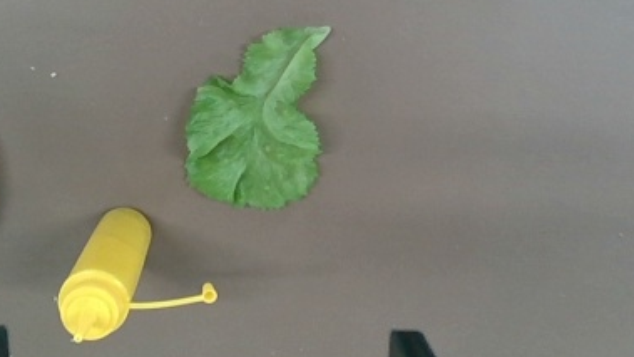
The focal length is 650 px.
Which way would a fan aimed from the yellow squeeze bottle located at (97, 292) at the leaf located at (253, 144) push the air, right or left as seen by the camera?
a) left
b) right
Answer: b
Which of the leaf located at (253, 144) or the yellow squeeze bottle located at (97, 292) would come nearer the other if slid leftward in the camera's view?
a) the yellow squeeze bottle
b) the leaf
Answer: b
